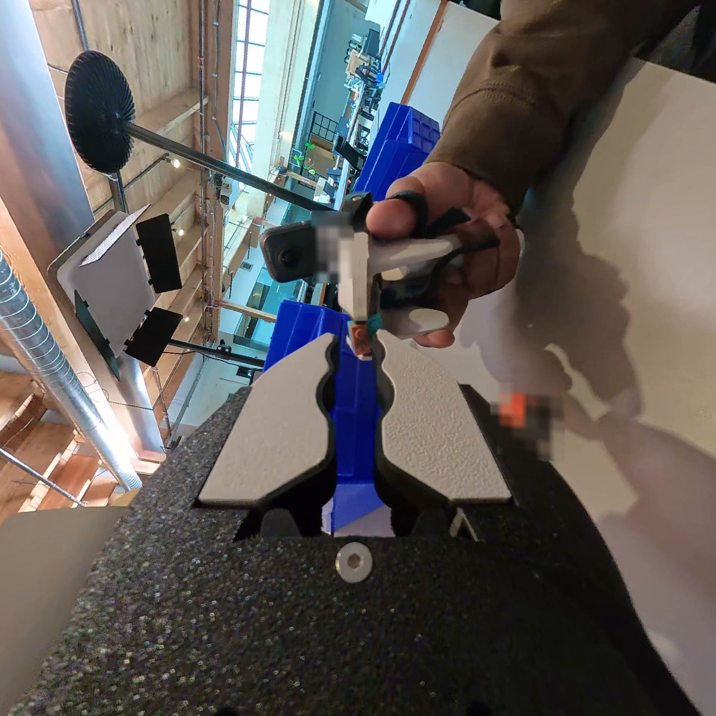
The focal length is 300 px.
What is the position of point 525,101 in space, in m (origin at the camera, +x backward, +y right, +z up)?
(-0.201, 0.112, 0.171)

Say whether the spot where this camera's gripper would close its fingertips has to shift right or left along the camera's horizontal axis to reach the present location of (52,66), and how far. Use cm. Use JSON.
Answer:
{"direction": "left", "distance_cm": 247.1}

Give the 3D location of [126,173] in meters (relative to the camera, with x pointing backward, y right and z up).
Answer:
(-3.869, -2.976, 2.375)

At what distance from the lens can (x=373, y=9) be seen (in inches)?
172.33

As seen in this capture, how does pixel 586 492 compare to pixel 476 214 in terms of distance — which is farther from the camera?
pixel 476 214

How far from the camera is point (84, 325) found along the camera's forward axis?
562 mm

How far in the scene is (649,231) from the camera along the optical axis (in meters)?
0.163

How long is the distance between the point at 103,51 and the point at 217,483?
4972 millimetres

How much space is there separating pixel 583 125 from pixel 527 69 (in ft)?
0.217

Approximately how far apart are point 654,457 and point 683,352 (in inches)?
1.93

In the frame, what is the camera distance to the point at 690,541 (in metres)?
0.117

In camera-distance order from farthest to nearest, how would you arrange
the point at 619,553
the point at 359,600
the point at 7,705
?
1. the point at 7,705
2. the point at 619,553
3. the point at 359,600

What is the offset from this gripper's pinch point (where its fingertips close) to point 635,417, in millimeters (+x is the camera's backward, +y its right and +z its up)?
(-1, 135, -38)

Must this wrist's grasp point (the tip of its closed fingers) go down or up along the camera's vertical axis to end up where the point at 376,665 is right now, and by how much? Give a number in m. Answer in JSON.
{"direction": "down", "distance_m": 0.050}

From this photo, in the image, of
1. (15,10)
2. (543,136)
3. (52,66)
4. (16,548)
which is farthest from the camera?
(52,66)

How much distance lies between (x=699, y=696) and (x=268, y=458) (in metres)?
0.172

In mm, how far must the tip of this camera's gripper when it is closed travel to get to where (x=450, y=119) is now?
202

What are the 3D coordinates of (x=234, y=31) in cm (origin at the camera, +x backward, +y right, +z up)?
(-428.1, -176.2, 464.8)

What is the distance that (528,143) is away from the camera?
0.211 metres

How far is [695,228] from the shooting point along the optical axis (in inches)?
5.67

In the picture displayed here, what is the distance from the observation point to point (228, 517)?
2.37 inches

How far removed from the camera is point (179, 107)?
4.380 meters

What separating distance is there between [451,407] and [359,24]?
7150 millimetres

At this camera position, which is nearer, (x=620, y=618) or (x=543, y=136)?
(x=620, y=618)

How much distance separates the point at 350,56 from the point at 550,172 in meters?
6.495

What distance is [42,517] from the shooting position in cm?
55.4

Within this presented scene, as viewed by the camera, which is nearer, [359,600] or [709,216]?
[359,600]
